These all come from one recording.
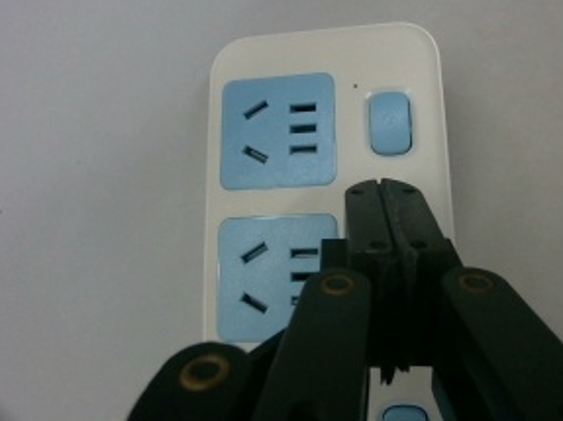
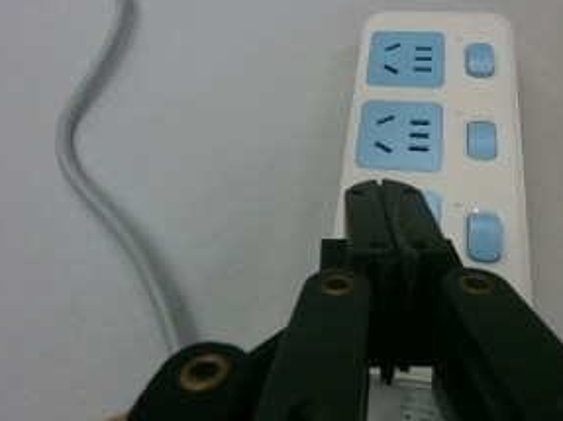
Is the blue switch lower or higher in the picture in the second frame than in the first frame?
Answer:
lower
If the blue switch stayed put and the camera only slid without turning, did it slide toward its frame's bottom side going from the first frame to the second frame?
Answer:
no
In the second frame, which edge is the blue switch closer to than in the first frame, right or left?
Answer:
right
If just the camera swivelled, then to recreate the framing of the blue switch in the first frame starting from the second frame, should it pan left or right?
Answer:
right
